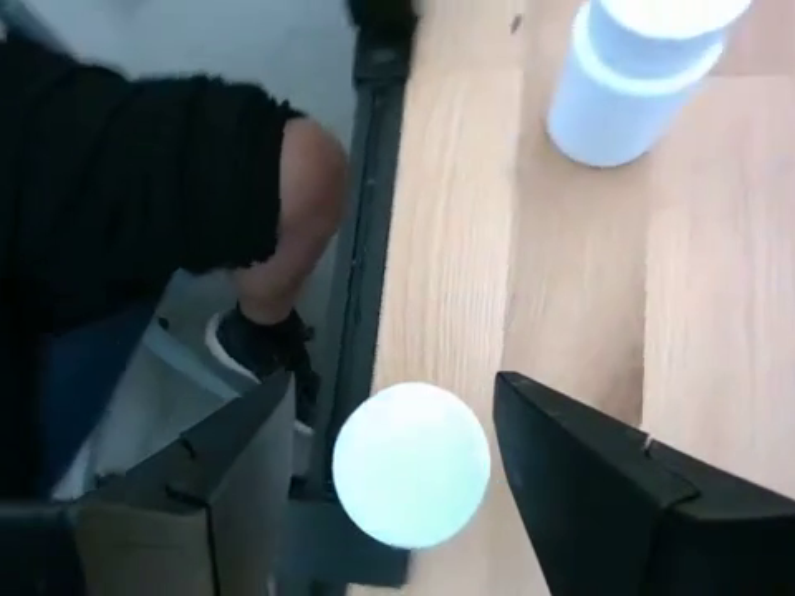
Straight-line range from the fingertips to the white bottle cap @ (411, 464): 1.9cm.
